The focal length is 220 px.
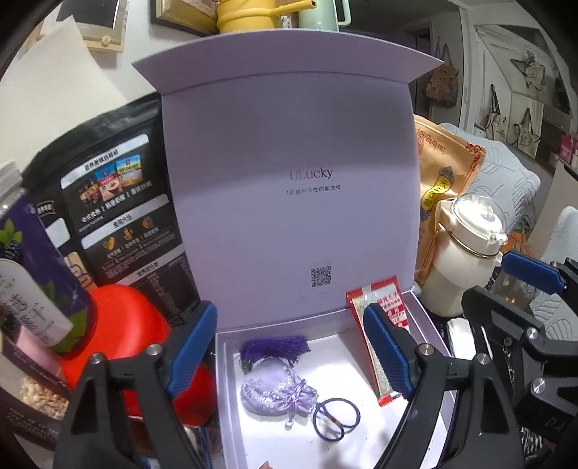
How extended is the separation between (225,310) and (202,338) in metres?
0.105

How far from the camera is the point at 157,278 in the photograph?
0.174 metres

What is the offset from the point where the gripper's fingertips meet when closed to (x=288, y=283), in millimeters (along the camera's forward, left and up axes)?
(63, -1, 1)

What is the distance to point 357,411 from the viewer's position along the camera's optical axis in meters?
0.172

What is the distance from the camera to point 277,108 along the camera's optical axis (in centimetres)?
14.6

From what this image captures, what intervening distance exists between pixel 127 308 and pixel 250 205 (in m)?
0.119

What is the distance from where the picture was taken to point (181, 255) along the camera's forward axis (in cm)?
18.3

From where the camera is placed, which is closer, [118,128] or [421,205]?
[118,128]

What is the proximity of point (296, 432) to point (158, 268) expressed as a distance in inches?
8.12

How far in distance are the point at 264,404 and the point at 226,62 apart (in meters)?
0.280

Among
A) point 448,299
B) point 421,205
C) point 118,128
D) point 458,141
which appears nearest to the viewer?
point 118,128

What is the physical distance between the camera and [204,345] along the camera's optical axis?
93 millimetres

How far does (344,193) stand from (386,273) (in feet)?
0.312

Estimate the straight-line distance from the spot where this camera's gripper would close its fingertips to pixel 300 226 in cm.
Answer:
7.0

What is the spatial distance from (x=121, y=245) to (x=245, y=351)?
0.161 metres

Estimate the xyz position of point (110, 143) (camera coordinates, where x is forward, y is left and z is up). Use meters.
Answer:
(0.118, 0.140, 0.080)

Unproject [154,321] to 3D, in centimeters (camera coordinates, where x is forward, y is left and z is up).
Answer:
(12.3, 8.9, -5.2)

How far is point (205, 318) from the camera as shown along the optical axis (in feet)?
0.325

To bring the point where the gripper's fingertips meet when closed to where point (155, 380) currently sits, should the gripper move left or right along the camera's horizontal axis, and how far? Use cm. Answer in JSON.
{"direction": "left", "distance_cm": 4.4}

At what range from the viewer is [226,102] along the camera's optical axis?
0.138m

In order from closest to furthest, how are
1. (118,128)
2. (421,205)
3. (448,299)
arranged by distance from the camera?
(118,128) < (421,205) < (448,299)

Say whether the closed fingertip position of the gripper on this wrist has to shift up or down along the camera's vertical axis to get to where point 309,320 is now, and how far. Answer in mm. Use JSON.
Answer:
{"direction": "down", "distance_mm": 42}

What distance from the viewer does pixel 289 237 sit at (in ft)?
0.591

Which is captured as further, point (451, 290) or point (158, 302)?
point (451, 290)

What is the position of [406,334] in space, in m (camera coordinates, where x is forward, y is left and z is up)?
(0.080, -0.051, -0.039)

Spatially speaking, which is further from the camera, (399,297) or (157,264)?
(399,297)

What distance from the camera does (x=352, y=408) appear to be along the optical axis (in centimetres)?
17.7
